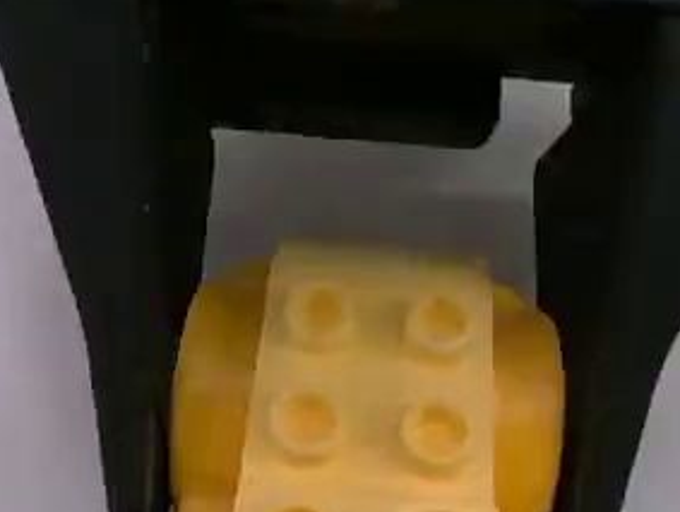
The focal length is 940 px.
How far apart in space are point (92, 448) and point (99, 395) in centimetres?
3.8

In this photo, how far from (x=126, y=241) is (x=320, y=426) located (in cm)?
3.4

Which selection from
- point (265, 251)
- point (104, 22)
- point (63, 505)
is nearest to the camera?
point (104, 22)

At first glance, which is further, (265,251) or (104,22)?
(265,251)

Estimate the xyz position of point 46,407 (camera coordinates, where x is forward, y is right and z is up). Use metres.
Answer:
(0.163, -0.050, -0.026)

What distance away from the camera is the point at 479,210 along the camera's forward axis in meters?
0.19

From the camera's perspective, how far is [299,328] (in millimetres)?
125

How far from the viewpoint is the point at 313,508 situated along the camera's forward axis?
11.2cm

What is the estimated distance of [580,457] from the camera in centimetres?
12.7

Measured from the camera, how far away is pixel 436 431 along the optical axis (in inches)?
4.72

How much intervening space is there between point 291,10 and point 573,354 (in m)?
0.06

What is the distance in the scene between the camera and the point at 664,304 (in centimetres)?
11.9

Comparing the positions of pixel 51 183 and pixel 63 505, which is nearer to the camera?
pixel 51 183

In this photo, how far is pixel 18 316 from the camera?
17.4 centimetres

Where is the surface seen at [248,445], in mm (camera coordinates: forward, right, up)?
(117, -11, -24)

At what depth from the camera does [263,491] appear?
0.11 m

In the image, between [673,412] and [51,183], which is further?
[673,412]

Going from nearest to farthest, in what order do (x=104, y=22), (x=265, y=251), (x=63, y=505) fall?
(x=104, y=22)
(x=63, y=505)
(x=265, y=251)

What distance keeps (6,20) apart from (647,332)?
8.7 centimetres

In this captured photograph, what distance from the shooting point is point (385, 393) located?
0.12 metres

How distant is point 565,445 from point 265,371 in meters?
0.04

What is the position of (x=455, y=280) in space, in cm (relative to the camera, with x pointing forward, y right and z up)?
(13.3, 1.7, -0.4)
